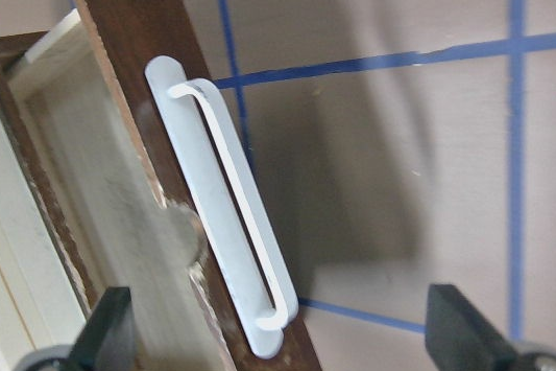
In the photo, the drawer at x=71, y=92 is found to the left of the gripper.
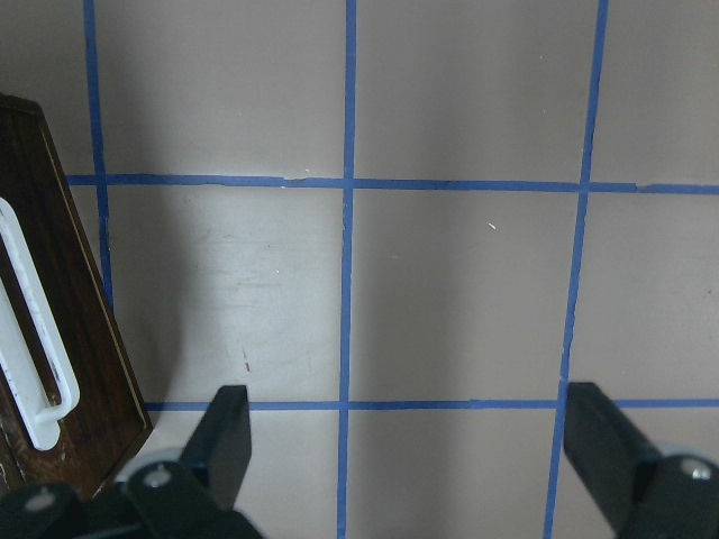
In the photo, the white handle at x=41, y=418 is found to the left of the gripper.
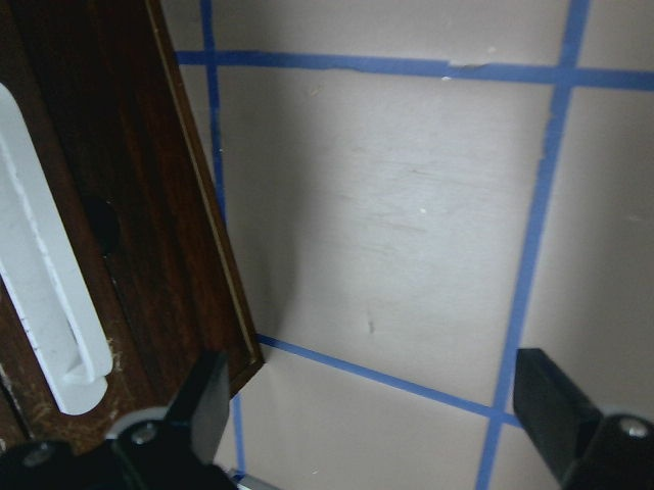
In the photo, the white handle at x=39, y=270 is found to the left of the gripper.
